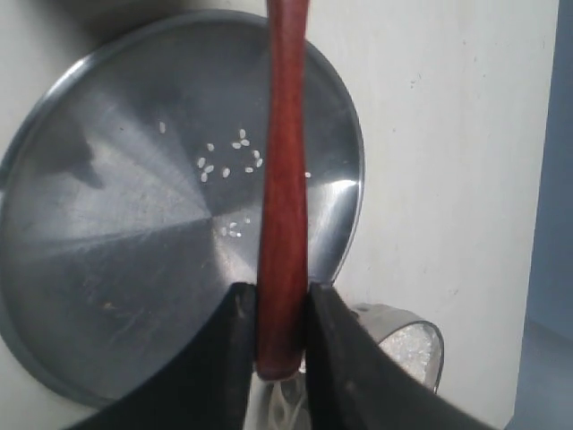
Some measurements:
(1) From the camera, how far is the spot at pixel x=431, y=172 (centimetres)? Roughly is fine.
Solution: Estimated at 36 cm.
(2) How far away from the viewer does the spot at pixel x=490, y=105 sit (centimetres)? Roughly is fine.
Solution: Its depth is about 39 cm.
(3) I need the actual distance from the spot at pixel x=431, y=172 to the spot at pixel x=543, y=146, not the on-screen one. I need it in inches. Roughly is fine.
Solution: Best guess: 9 in.
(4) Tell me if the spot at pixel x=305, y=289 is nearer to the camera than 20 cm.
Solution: Yes.
